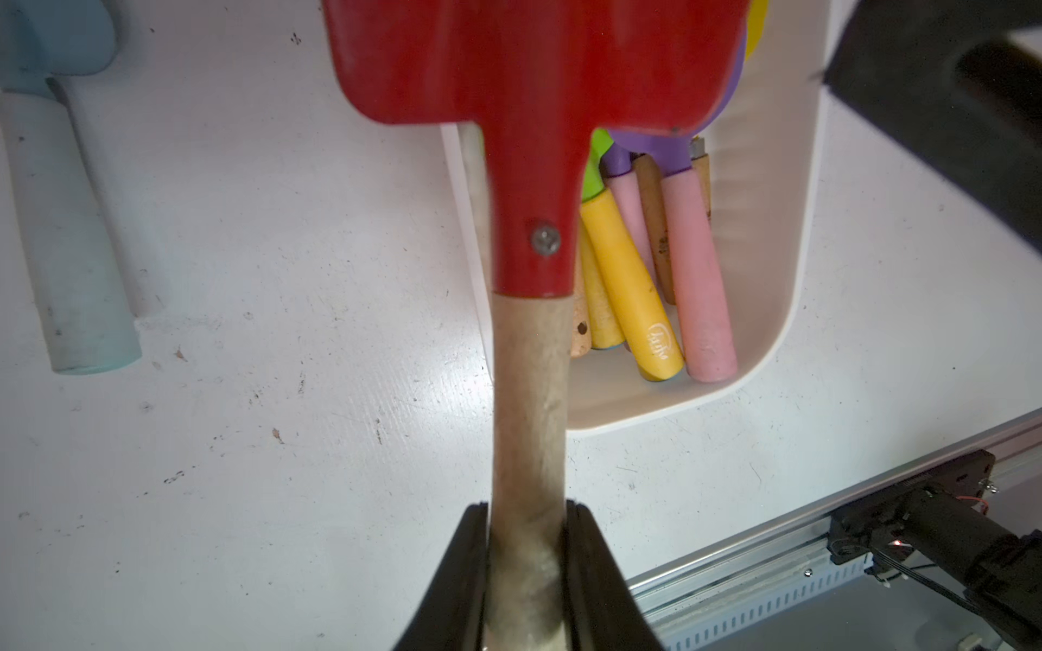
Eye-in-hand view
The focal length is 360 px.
Q: length the pale handle at (711, 356) please
A: about 0.100 meters
Q: Say which is more distant from the camera: the storage box at (765, 134) or the red shovel at (540, 69).
A: the storage box
